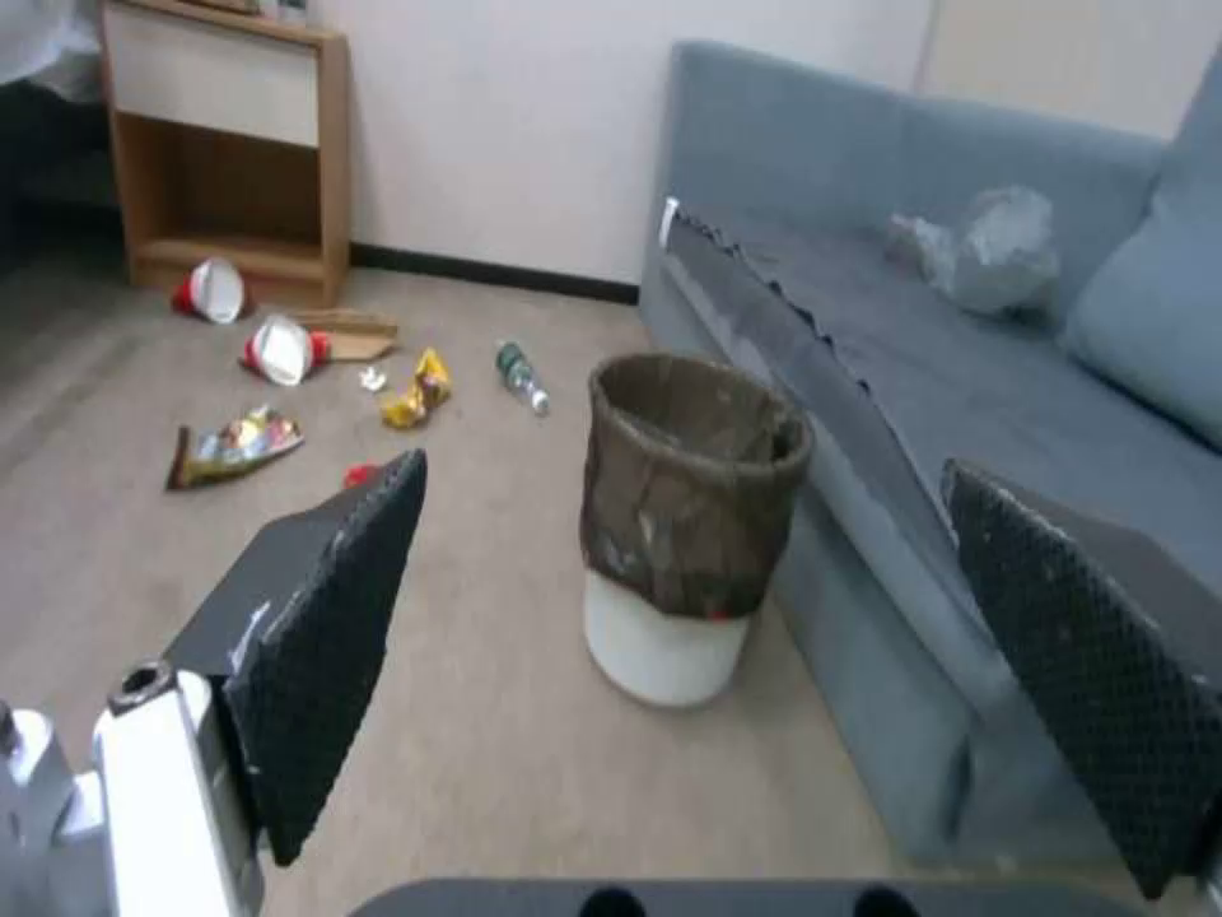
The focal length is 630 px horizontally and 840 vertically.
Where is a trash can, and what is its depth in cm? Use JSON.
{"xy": [688, 510], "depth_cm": 61.1}
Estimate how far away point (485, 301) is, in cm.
164.1
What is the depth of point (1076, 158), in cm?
112.4
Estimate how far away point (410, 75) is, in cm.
153.7
